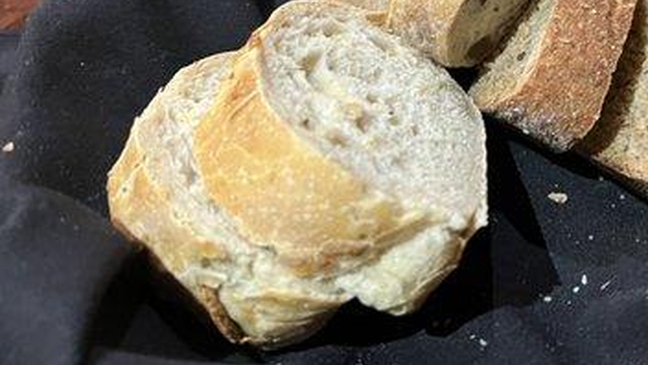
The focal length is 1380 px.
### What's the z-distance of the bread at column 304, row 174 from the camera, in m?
Maybe 0.358m.

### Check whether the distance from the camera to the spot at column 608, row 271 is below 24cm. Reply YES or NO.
NO

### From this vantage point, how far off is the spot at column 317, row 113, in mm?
I'd say 380mm.

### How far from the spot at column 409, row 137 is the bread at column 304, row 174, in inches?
Around 1.6in.

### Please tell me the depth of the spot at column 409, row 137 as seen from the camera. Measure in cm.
Depth: 39.0cm.

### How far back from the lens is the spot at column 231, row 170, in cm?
36.4cm from the camera.

